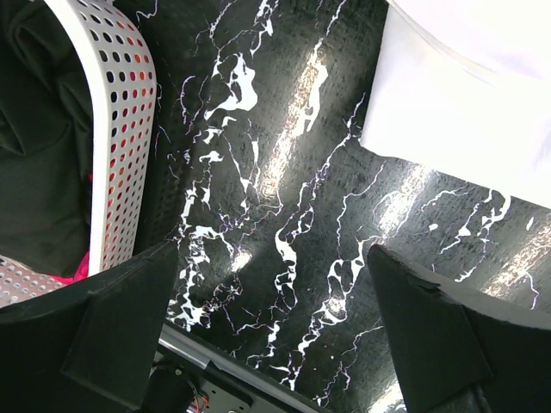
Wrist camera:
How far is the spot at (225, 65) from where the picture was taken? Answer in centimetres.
24.5
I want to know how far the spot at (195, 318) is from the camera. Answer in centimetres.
38.5
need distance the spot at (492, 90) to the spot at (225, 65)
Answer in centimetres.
17.6
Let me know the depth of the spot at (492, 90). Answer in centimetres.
19.8
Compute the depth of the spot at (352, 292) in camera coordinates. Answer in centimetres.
29.6
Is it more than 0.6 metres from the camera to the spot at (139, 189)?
No.
